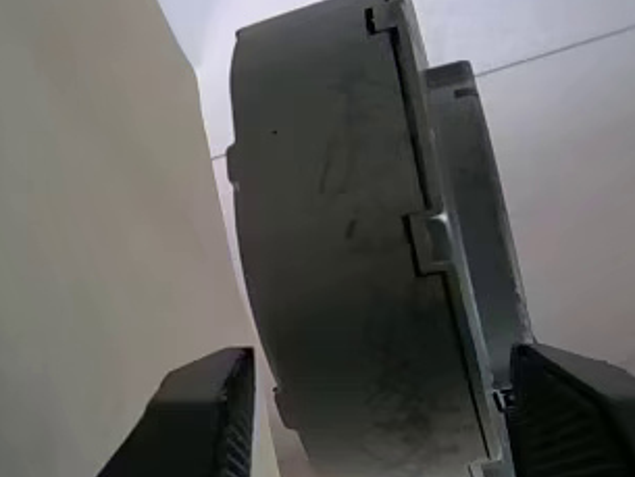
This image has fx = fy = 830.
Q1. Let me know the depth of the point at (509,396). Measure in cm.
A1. 10.9 cm

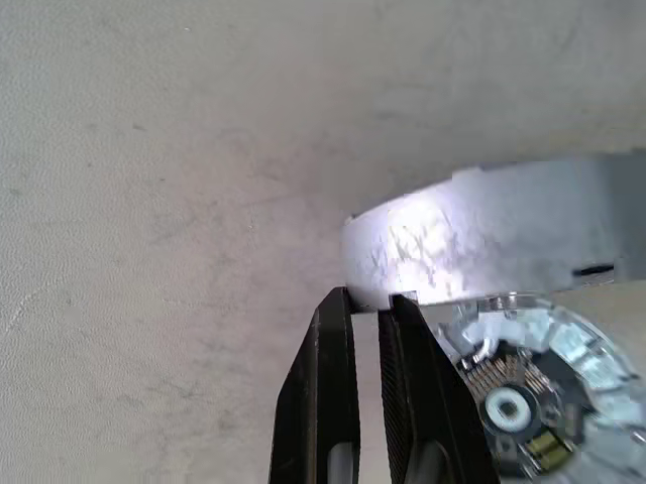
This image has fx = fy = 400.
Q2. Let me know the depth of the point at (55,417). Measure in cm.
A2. 15.5 cm

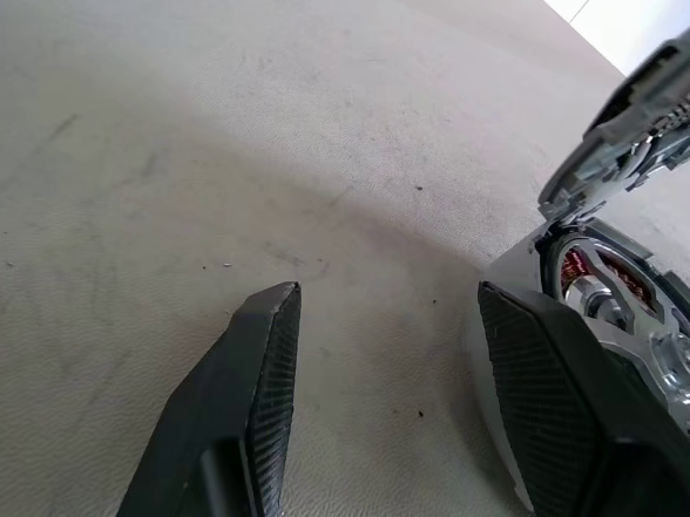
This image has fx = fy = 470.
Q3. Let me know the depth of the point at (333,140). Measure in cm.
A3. 16.6 cm

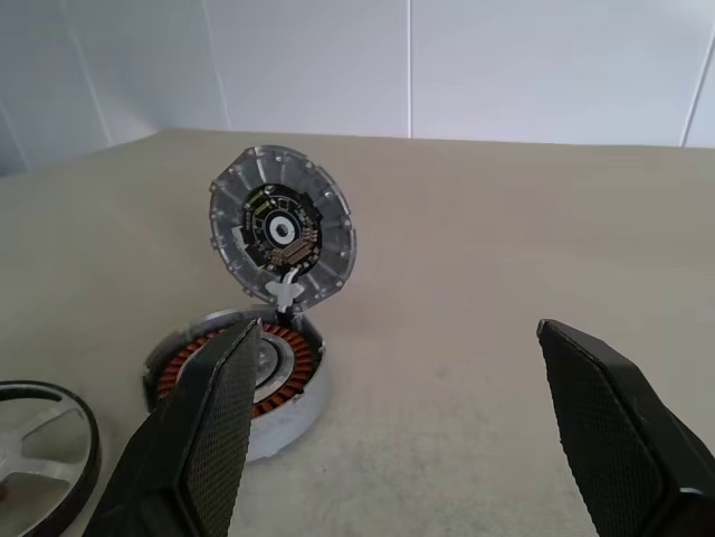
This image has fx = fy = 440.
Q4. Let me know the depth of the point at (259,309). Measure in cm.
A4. 26.2 cm

